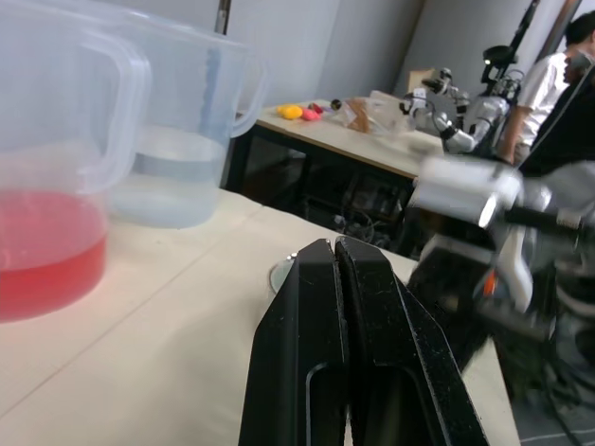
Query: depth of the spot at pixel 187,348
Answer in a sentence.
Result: The depth of the spot at pixel 187,348 is 0.348 m.
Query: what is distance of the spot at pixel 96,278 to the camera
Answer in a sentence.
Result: In camera coordinates, the spot at pixel 96,278 has a depth of 0.386 m.
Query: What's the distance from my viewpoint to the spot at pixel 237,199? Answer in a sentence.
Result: Along the camera's viewing axis, the spot at pixel 237,199 is 0.671 m out.
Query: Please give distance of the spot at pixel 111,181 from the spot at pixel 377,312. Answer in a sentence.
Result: Measured in 3D, the distance from the spot at pixel 111,181 to the spot at pixel 377,312 is 0.307 m.
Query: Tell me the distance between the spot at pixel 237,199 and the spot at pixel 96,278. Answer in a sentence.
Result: The 3D distance between the spot at pixel 237,199 and the spot at pixel 96,278 comes to 0.319 m.
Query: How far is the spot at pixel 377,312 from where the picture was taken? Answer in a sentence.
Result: The camera sees the spot at pixel 377,312 at a depth of 0.064 m.
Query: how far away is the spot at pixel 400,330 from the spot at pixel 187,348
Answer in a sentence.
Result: The spot at pixel 187,348 and the spot at pixel 400,330 are 0.326 m apart.
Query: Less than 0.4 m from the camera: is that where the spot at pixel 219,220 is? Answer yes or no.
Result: no
